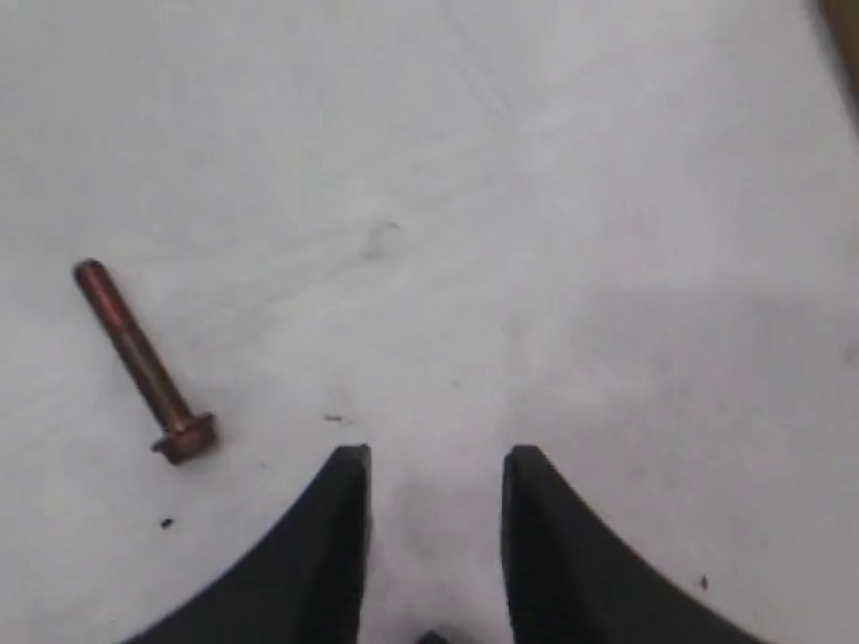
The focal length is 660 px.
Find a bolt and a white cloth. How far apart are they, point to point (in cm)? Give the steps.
Bolt: at (141, 364), depth ≈ 20.2 cm
White cloth: at (564, 203), depth ≈ 21.6 cm
Gap in the image plane ≈ 14.1 cm
Depth gap = 21.6 - 20.2 = 1.4 cm
Straight-line distance = sqrt(gap in the image plane^2 + depth gap^2) = sqrt(14.1^2 + 1.4^2) = 14.2 cm
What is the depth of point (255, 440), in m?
0.210
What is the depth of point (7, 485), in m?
0.204
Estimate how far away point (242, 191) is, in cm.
20.7
